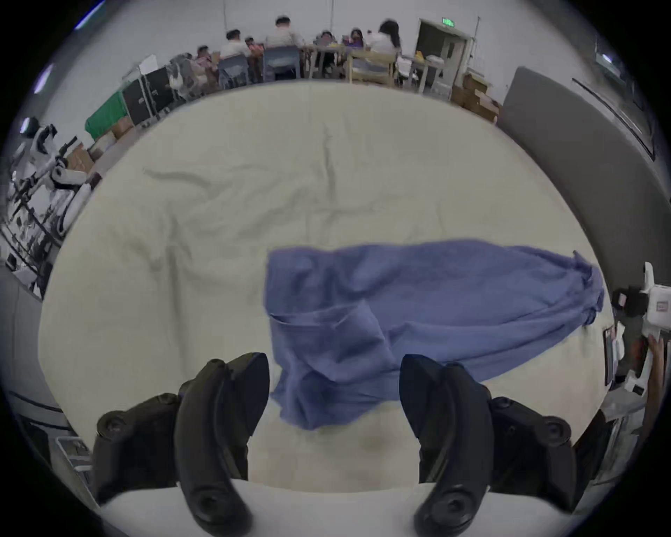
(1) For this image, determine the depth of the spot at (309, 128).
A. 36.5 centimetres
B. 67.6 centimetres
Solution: A
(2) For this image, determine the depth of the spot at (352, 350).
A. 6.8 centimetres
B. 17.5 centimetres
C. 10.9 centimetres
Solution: B
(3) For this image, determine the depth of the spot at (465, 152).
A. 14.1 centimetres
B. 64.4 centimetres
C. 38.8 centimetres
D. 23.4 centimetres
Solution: C
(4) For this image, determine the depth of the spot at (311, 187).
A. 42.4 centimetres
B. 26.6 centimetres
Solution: B
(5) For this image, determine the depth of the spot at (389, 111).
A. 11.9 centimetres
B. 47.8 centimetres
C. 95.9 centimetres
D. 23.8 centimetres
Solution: B
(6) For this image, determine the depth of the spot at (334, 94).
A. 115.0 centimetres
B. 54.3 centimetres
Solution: B
